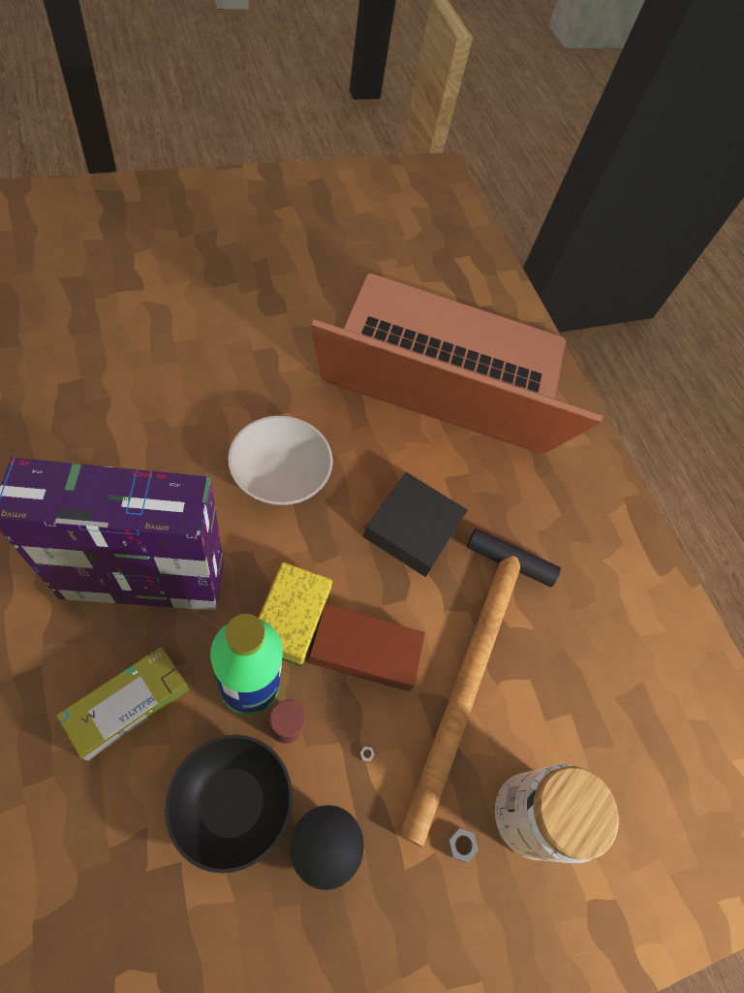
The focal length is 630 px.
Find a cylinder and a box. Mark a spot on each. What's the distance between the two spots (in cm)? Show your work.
Cylinder: pixel (287, 720), depth ≈ 59.7 cm
Box: pixel (415, 524), depth ≈ 73.7 cm
Difference in the image plane ≈ 22.3 cm
Depth difference = 73.7 − 59.7 = 14.0 cm
Distance = √(difference in the image plane² + depth difference²) = √(22.3² + 14.0²) = 26.3 cm
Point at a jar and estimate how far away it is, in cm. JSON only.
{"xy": [557, 815], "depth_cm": 53.2}
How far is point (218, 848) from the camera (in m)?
0.571
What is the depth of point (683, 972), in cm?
59.1
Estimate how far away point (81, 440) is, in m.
0.757
